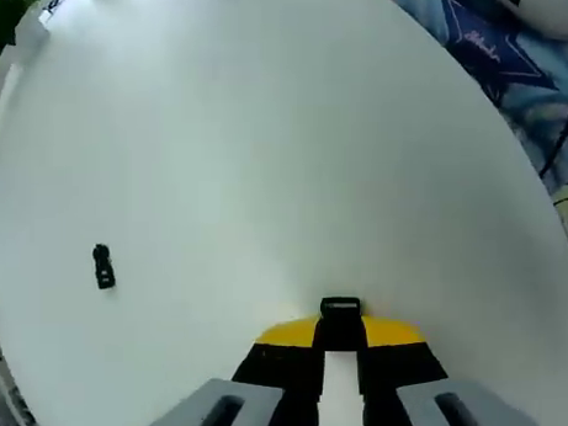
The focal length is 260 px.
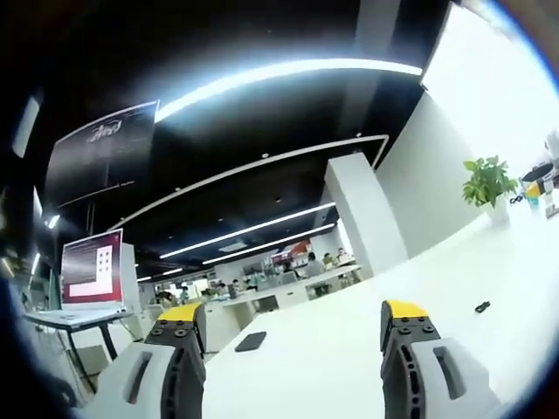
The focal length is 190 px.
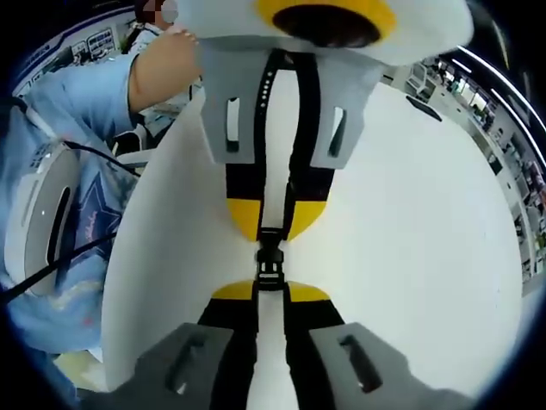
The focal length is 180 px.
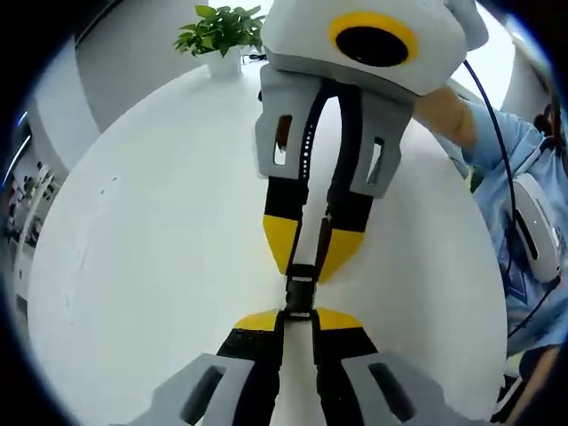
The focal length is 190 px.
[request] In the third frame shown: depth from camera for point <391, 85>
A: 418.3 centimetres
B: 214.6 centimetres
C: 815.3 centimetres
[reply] B
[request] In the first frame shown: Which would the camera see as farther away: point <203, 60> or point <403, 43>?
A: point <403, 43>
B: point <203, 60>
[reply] B
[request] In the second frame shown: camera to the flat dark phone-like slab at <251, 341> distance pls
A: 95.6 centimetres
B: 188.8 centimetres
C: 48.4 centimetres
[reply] C
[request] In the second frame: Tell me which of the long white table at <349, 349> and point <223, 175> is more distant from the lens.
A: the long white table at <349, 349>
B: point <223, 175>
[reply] B
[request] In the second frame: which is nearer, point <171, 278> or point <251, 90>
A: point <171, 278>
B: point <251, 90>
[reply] B
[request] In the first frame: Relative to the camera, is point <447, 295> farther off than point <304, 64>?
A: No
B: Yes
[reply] A
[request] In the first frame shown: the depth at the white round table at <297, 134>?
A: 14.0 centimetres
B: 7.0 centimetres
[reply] A
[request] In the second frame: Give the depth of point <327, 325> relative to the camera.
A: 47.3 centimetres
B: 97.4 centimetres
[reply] A
